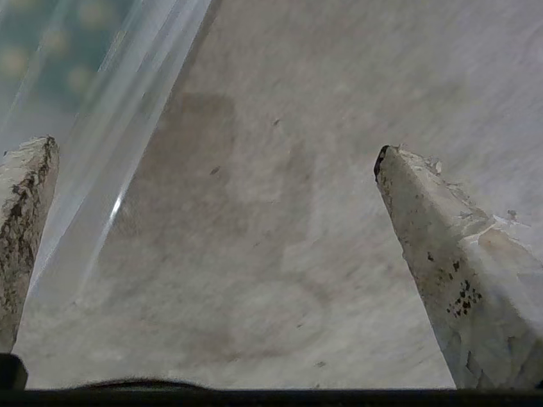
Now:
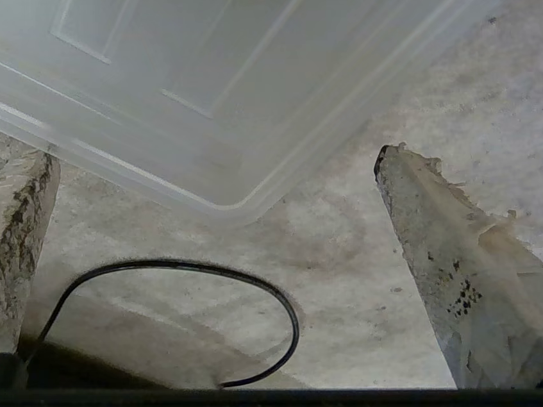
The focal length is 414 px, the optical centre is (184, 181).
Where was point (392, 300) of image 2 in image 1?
[320, 376]
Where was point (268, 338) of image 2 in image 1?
out of view
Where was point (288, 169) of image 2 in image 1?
[174, 270]
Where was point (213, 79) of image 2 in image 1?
[80, 205]
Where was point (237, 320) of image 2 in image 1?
out of view
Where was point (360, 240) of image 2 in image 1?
[265, 322]
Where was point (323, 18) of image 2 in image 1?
[155, 143]
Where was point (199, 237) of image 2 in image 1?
[115, 353]
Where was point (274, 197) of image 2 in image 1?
[171, 298]
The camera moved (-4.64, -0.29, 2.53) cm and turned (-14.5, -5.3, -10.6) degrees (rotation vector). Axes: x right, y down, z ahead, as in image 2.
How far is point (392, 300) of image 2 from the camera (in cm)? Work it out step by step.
Match in image 1: (320, 376)
Lens distortion: small
Corrected for the turn = (320, 376) rotated by (14.5, 5.3, 10.6) degrees = (322, 287)
Disparity in x = 322 − 392 = -70 px
Pixels from centre = 322 − 184 = 138 px
Depth = (focal length × move right − pixels from centre × move ahead) / disparity = (414 × (-4.64) − 138 × 2.53) / (-70) = (-1920.96 − 349.14) / (-70) = -2270.1 / (-70) = 32.4 cm
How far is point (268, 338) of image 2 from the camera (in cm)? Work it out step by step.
Match in image 1: out of view, so can't triangulate
Estimated depth ≈ 39.5 cm
